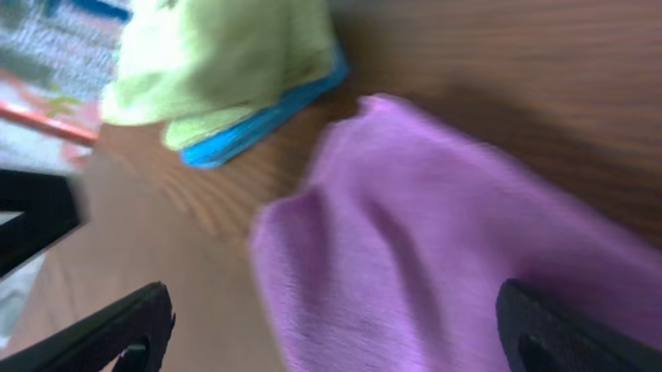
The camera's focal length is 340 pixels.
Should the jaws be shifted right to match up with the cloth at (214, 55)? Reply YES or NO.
NO.
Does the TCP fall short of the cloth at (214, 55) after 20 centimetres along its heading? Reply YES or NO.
NO.
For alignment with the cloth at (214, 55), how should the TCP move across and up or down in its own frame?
Left 6.6 centimetres, up 5.9 centimetres.
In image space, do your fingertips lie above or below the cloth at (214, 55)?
Below.
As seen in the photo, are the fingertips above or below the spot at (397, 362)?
Above.
